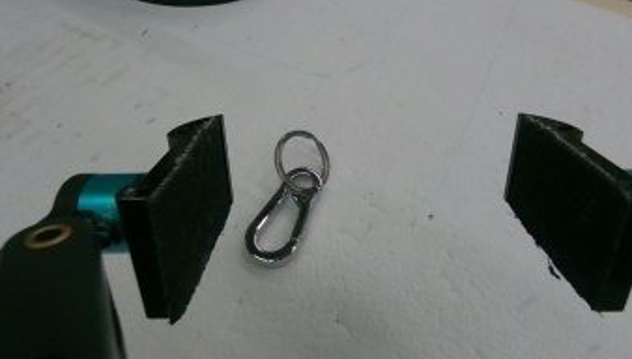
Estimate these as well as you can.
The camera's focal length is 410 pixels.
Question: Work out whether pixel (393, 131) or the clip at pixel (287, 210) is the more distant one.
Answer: pixel (393, 131)

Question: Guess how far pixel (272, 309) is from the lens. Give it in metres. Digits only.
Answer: 0.156

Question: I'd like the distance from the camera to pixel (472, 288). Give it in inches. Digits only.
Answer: 6.4

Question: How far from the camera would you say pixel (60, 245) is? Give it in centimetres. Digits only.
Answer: 6.6

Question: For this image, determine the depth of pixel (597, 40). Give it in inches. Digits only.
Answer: 10.8

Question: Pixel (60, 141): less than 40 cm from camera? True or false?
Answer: True.

